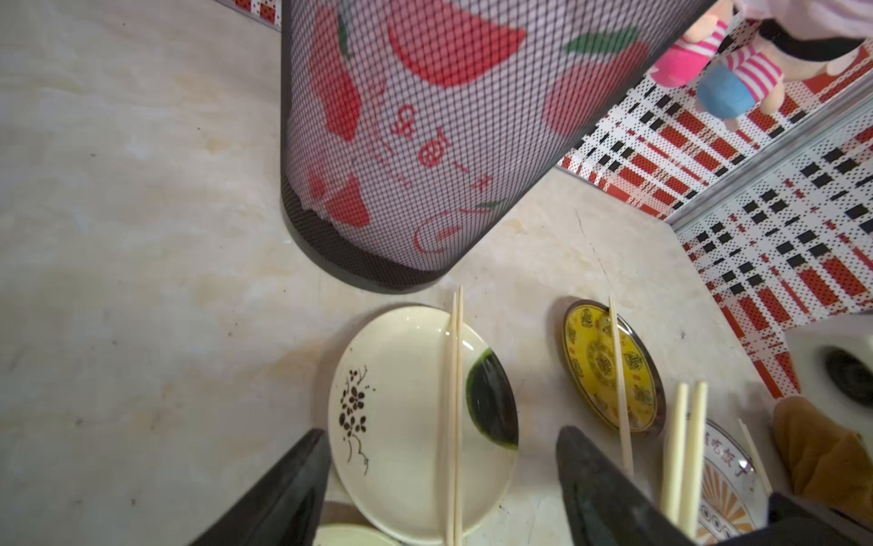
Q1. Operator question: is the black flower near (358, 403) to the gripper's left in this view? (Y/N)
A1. Y

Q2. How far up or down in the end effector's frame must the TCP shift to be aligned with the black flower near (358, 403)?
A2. down: 86 mm

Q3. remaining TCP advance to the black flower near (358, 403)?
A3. around 89 mm

